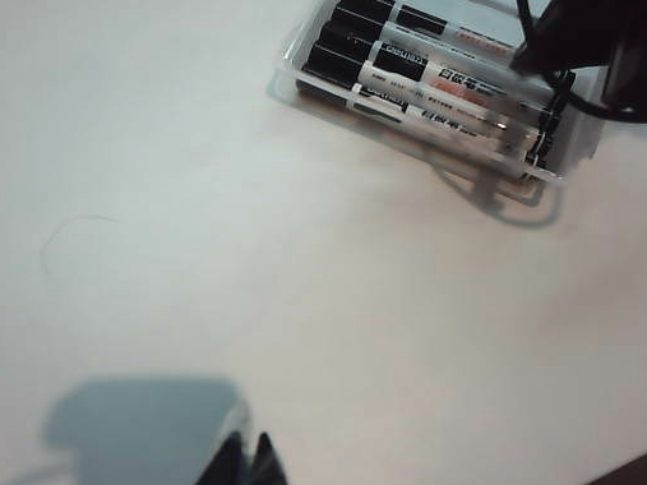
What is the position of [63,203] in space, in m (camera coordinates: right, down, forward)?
(-0.137, -0.020, 0.300)

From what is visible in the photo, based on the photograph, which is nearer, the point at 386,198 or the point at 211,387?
the point at 211,387

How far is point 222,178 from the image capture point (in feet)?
1.026

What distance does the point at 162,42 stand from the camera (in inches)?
13.32

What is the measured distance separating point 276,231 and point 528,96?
6.31 inches

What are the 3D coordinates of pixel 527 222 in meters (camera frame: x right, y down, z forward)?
(0.111, -0.011, 0.319)

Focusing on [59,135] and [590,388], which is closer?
[590,388]

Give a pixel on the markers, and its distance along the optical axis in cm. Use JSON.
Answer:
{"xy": [420, 70], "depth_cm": 32.6}

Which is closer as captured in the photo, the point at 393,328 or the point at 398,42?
the point at 393,328

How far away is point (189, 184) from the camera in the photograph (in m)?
0.310

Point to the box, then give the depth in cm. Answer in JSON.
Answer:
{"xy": [318, 13], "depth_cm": 33.5}

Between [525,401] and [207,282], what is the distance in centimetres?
16.6

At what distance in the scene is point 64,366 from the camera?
27.3 cm

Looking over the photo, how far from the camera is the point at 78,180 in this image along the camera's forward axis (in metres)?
0.305

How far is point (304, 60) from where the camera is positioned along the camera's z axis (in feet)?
1.089

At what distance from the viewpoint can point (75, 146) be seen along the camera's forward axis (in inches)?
12.27

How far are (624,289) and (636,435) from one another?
73mm

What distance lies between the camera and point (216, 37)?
34.3cm

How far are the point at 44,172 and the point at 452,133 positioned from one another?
0.220 meters
